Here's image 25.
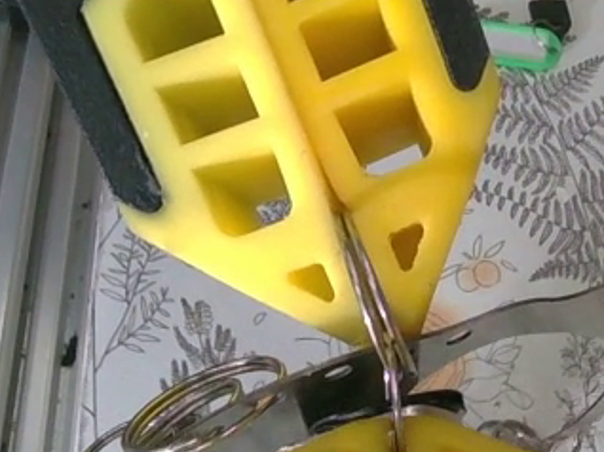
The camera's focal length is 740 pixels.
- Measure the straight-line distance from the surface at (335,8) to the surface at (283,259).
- 3 cm
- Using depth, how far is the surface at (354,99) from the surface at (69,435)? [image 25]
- 21 cm
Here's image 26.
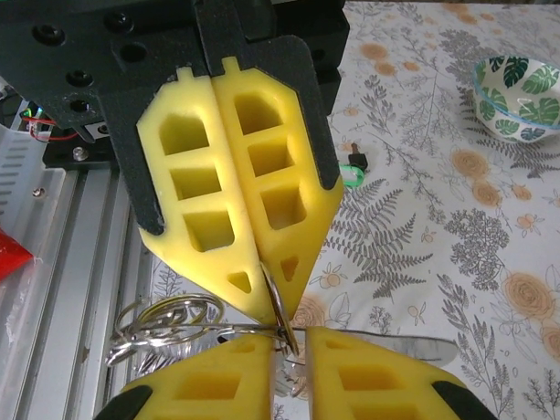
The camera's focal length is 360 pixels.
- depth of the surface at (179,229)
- 8 cm
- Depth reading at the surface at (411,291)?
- 29 cm
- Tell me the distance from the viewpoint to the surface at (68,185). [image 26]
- 33 cm
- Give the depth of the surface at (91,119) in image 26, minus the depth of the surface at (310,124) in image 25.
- 2 cm
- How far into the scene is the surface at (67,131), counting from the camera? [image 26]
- 35 cm
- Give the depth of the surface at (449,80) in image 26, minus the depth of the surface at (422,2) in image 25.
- 37 cm
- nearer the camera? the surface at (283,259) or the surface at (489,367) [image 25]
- the surface at (283,259)
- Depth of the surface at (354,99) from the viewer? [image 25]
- 9 cm
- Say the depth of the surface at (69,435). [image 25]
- 27 cm
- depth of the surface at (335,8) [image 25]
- 9 cm
